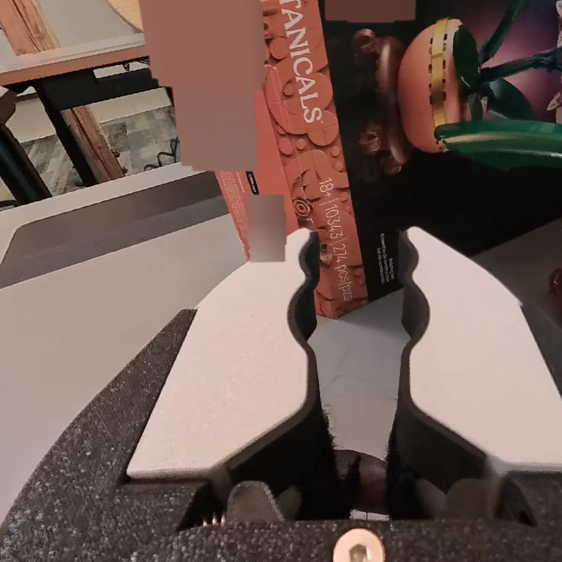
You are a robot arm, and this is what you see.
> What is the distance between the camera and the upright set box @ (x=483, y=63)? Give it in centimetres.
About 19.5 cm
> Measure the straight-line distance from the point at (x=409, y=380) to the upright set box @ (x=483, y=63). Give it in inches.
About 7.6 in
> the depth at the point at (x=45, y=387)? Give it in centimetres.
About 27.1 cm
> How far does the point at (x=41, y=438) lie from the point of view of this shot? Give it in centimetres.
About 24.0 cm
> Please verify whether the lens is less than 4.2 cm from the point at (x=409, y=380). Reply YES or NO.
NO
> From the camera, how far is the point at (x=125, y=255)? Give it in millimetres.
About 382 mm
